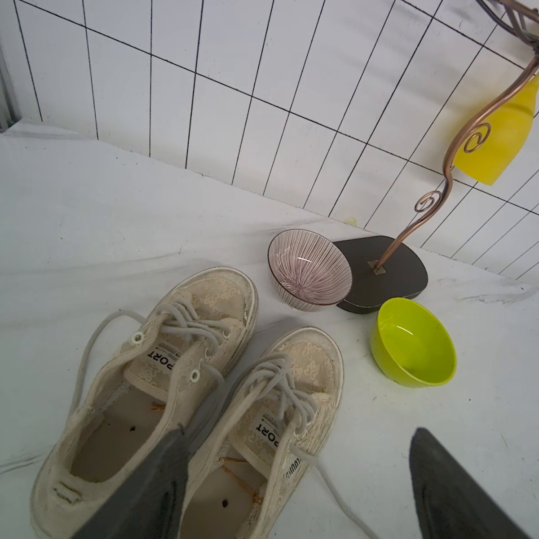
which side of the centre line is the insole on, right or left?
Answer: left
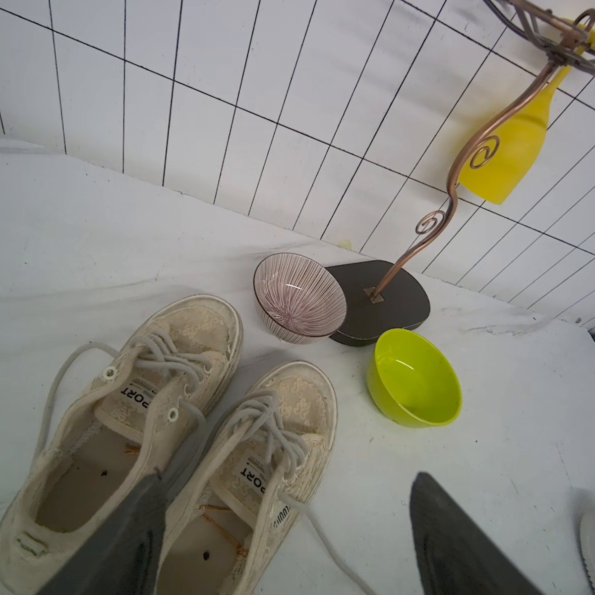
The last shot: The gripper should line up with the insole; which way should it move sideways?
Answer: left
